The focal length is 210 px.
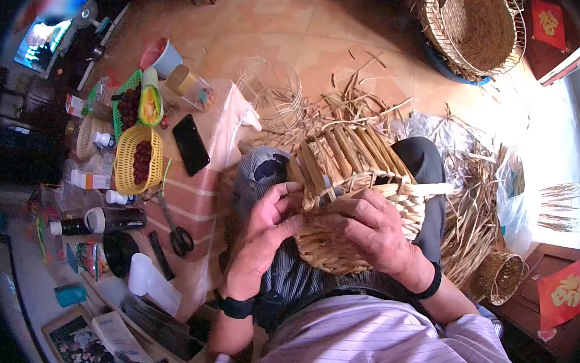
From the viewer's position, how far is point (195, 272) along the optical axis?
523mm

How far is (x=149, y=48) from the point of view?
0.89 m

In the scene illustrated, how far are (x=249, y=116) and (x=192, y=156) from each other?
0.668ft

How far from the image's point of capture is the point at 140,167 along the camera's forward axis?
523mm

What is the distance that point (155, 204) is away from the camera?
51.3cm

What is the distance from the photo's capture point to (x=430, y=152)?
1.219 feet

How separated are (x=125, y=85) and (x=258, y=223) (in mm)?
735

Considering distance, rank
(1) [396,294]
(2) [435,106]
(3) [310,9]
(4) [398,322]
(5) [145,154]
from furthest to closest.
(3) [310,9], (2) [435,106], (5) [145,154], (1) [396,294], (4) [398,322]

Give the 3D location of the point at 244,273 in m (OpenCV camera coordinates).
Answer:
(-0.063, 0.128, 0.269)

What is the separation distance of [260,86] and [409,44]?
0.82 m

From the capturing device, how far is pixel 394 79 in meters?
0.81

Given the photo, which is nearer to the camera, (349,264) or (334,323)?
(334,323)

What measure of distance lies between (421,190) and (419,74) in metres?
0.84

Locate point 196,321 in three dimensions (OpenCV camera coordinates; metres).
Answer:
(-0.308, 0.458, 0.526)

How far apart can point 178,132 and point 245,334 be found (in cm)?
50.8

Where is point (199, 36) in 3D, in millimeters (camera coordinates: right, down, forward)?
(-586, -922, 1022)

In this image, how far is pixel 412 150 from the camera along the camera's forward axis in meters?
0.39

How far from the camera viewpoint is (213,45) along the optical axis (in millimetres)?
1000

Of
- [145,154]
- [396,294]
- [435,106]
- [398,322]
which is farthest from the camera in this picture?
[435,106]

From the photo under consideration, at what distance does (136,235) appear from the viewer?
525 mm

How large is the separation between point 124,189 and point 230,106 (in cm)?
41.2

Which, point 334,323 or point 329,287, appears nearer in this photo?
point 334,323

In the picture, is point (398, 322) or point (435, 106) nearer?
point (398, 322)
